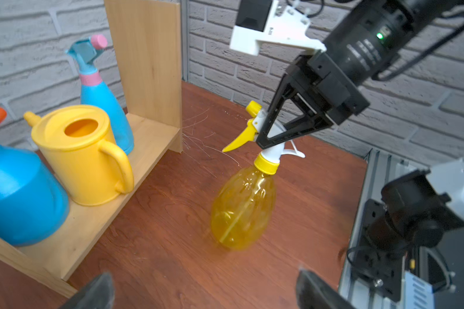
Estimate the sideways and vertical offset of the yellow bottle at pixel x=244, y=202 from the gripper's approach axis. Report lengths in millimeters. Right by 55 mm, then down by 82 mm
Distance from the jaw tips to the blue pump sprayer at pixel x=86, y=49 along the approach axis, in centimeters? 25.3 cm
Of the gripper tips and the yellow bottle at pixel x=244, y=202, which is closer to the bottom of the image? The gripper tips
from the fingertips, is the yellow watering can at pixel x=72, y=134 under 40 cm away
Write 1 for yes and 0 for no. 1
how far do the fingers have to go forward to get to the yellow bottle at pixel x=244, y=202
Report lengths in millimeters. 169 mm
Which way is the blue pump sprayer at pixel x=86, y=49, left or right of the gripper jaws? Left
